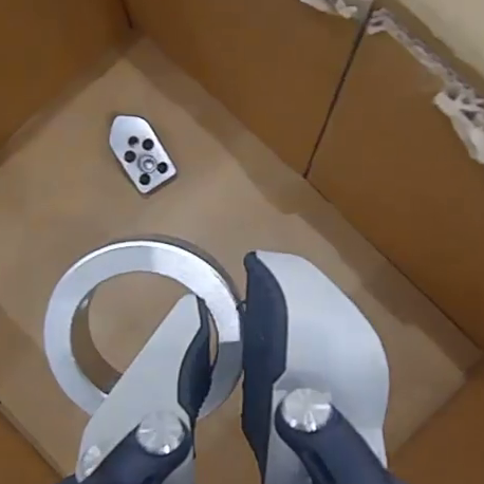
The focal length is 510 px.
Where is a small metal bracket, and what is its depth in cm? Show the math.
Pixel: (142, 153)
Opposite edges: (118, 115), (159, 186)
Apparent span = √((159 - 118)² + (186 - 115)²) = 82 px
True span ≈ 4.6 cm
Distance from the camera = focal length × true span / apparent span = 510 × 4.6 / 82 = 28.6 cm
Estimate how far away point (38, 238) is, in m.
0.296
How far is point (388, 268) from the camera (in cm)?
29.0
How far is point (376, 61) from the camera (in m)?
0.159
